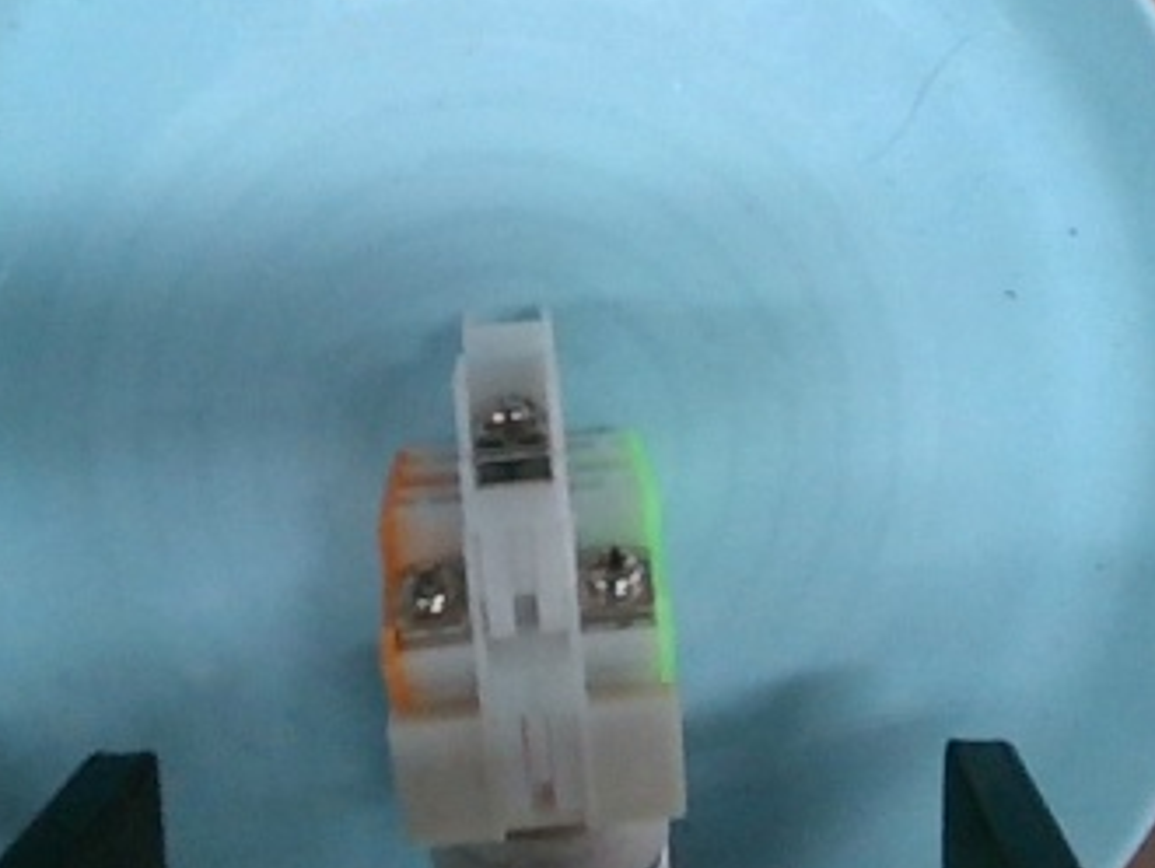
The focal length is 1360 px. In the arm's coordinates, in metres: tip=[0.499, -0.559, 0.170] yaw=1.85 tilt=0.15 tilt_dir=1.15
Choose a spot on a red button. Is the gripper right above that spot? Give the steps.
Red button: at (526, 677)
Where the gripper would land: (559, 780)
Gap right in the image ≈ -0.004 m
Gap up in the image ≈ 0.026 m
Image right, in the arm's axes = (cos(yaw), sin(yaw)) = (cos(1.85), sin(1.85)) = (-0.276, 0.961)
Image up, in the arm's axes = (-sin(yaw), cos(yaw)) = (-0.961, -0.276)
Move = gap right · image right + gap up · image up = -0.004 · (-0.276, 0.961) + 0.026 · (-0.961, -0.276) = (-0.024, -0.011) m
Goal = tip + move = (0.499, -0.559) + (-0.024, -0.011) = (0.475, -0.570) m
Length of the move = √((-0.024)² + (-0.011)²) = 0.026 m
Lined up (within 0.02 m)? 0.026 ≥ 0.02, so no
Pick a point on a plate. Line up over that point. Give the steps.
Plate: at (40, 222)
Where the gripper would land: (559, 780)
Gap right in the image ≈ -0.060 m
Gap up in the image ≈ 0.068 m
Image right, in the arm's axes = (cos(yaw), sin(yaw)) = (cos(1.85), sin(1.85)) = (-0.276, 0.961)
Image up, in the arm's axes = (-sin(yaw), cos(yaw)) = (-0.961, -0.276)
Move = gap right · image right + gap up · image up = -0.060 · (-0.276, 0.961) + 0.068 · (-0.961, -0.276) = (-0.049, -0.076) m
Goal = tip + move = (0.499, -0.559) + (-0.049, -0.076) = (0.450, -0.635) m
Length of the move = √((-0.049)² + (-0.076)²) = 0.090 m
Lined up already (within 0.02 m)? 0.090 ≥ 0.02, so no
